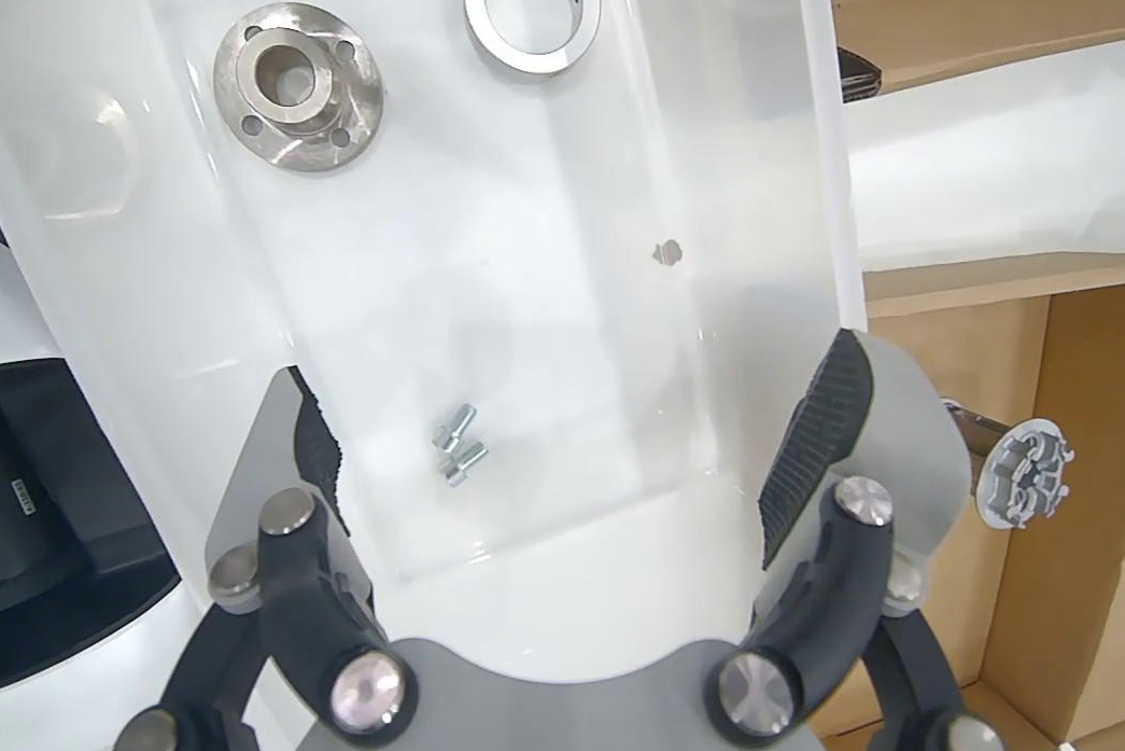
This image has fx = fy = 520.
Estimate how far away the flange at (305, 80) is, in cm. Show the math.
Actual size ≈ 5.9 cm
Opposite edges: (242, 144), (354, 31)
Apparent size = √((354 − 242)² + (144 − 31)²) = 159 px
Depth = focal length × actual size ÷ apparent size = 520 × 5.9 ÷ 159 = 19.3 cm
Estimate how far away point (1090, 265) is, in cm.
21.5
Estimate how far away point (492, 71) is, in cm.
20.8
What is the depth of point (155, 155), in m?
0.187
